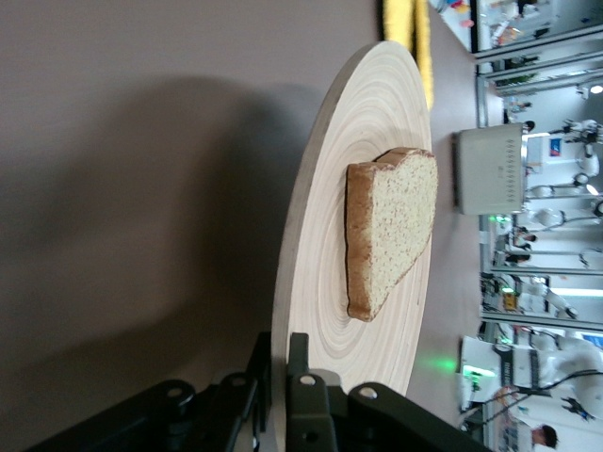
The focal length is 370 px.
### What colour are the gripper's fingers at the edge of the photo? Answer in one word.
Black

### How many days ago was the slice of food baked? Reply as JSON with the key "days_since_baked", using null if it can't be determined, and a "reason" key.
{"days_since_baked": null, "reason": "The photo can't show when it was baked."}

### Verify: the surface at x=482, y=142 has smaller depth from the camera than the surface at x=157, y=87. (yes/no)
No

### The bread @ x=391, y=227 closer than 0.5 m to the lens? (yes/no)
Yes

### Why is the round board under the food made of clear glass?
It isn't glass; it looks like wood.

